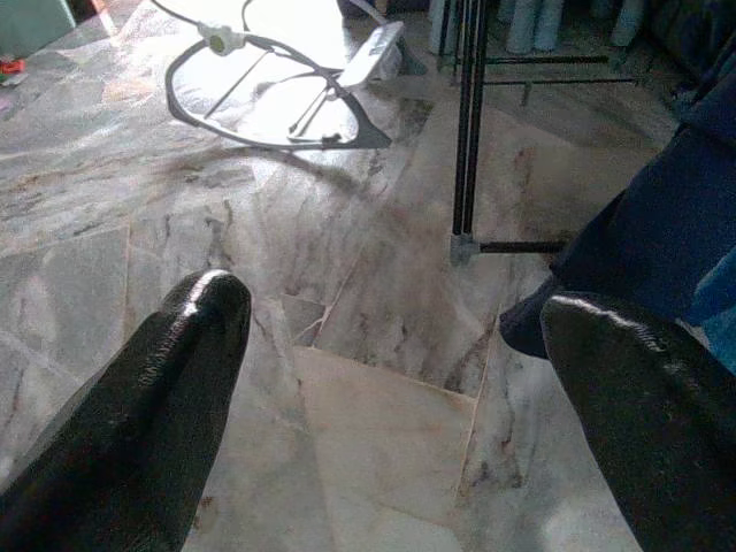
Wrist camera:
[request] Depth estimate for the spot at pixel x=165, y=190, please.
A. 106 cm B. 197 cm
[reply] A. 106 cm
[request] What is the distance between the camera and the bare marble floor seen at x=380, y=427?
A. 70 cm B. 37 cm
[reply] A. 70 cm
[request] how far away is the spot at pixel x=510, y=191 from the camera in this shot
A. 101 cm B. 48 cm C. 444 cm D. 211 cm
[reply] A. 101 cm
